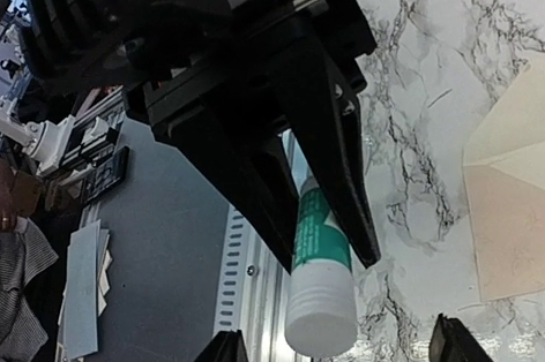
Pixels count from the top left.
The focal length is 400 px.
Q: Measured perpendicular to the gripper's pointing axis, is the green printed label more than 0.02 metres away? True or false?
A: false
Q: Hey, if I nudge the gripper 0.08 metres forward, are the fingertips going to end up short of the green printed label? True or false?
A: false
